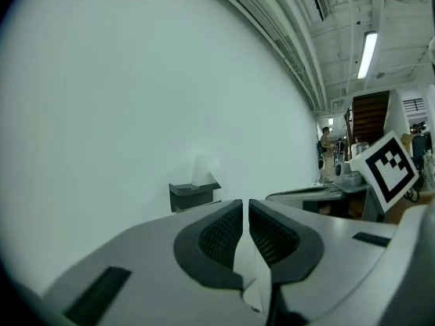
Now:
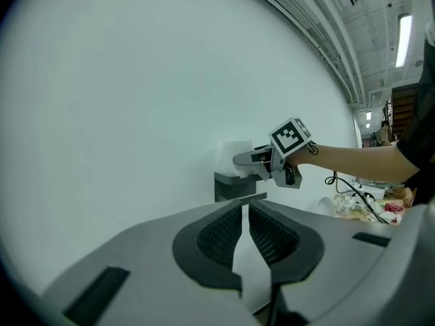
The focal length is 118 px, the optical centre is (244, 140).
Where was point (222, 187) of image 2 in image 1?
[177, 198]
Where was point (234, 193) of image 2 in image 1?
[189, 203]
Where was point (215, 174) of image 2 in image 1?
[170, 186]
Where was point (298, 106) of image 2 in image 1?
[257, 115]
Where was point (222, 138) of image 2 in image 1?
[176, 151]
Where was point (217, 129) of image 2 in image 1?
[171, 142]
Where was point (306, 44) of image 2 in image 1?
[272, 55]
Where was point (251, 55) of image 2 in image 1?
[212, 66]
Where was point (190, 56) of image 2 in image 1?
[148, 68]
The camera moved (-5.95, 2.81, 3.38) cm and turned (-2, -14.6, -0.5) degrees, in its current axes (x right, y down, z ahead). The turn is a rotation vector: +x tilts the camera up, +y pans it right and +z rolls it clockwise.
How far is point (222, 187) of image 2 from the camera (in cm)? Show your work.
In image 1: (177, 198)
Lens distortion: too large to triangulate
Depth: about 35.2 cm
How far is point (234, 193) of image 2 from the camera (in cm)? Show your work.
In image 1: (189, 203)
Lens distortion: too large to triangulate
Depth: about 36.4 cm
